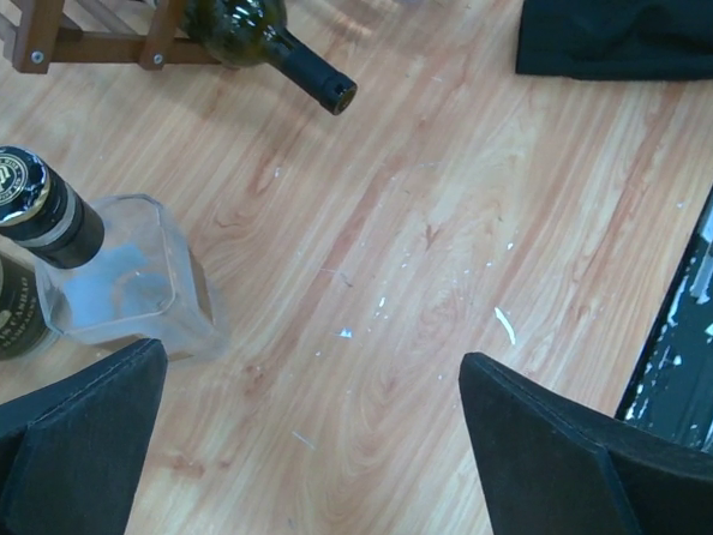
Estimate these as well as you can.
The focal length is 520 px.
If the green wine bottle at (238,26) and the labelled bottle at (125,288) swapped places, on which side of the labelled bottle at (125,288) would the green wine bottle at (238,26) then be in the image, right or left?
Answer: Left
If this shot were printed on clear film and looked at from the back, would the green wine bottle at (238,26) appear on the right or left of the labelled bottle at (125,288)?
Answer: Left
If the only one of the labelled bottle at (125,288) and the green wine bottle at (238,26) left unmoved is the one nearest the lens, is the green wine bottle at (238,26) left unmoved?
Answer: No
